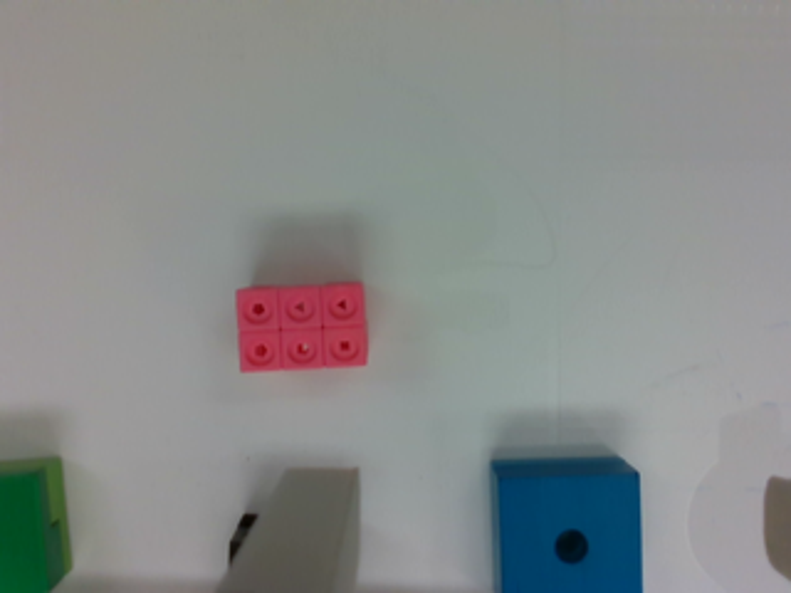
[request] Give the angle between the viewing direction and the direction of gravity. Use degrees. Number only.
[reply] 3
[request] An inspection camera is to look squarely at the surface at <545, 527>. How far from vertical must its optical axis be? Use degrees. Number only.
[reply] 1
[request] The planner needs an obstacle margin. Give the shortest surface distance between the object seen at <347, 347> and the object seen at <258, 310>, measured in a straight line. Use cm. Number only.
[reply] 2.2
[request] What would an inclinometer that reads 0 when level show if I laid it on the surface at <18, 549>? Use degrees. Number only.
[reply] 3
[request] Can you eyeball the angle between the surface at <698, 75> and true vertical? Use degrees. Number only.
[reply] 90
